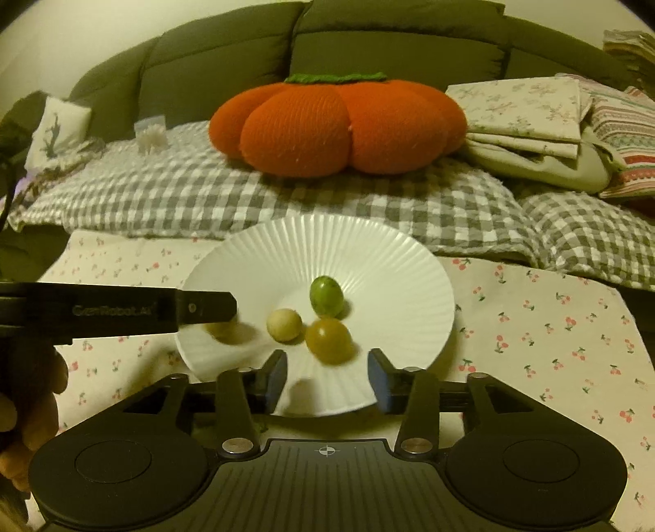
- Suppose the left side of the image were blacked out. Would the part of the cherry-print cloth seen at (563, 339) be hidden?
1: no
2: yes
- 1
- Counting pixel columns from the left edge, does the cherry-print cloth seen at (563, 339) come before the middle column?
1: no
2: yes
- 1
